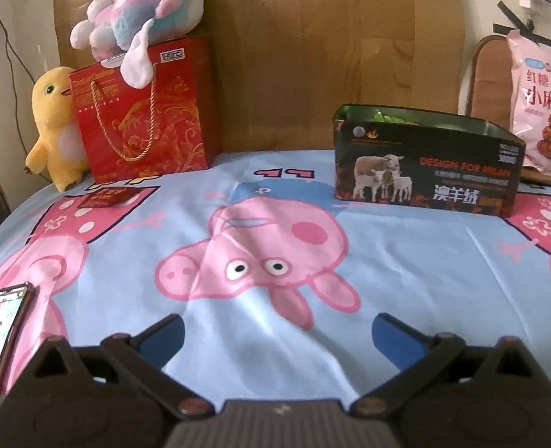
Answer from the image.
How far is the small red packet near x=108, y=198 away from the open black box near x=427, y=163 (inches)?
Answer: 15.0
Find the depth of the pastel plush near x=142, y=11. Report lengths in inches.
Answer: 11.0
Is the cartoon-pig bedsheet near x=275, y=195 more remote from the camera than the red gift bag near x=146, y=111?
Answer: no
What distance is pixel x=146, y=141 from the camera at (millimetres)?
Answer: 399
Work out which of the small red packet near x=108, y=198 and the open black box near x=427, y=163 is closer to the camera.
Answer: open black box
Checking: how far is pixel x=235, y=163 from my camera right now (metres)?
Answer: 0.430
